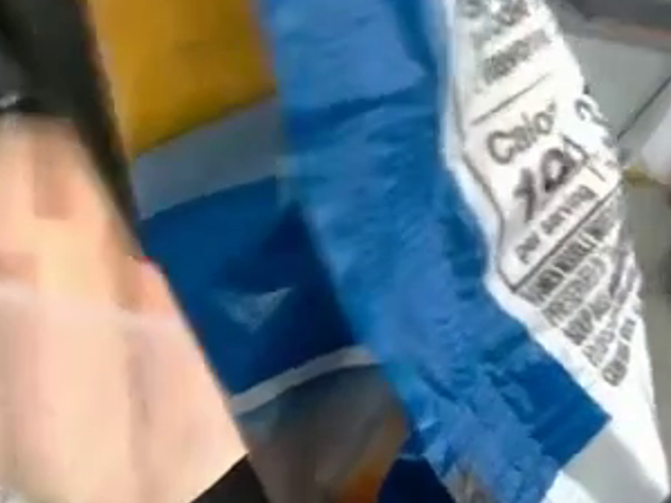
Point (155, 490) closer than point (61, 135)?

Yes

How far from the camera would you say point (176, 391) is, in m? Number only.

0.41

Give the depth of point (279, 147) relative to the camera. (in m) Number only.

0.06

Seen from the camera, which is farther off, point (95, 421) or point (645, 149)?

point (645, 149)

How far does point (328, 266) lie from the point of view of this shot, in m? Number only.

0.06

